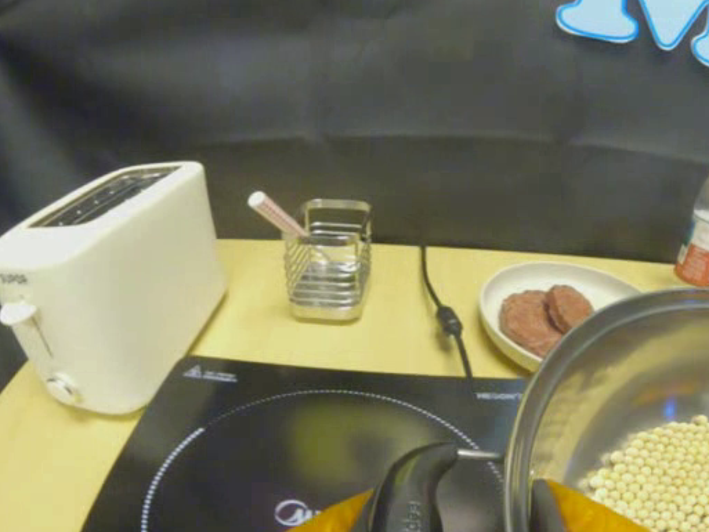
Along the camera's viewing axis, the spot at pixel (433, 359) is 40.1 centimetres out.
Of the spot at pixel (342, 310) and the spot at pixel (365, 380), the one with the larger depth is the spot at pixel (342, 310).
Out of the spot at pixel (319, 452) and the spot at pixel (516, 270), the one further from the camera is the spot at pixel (516, 270).
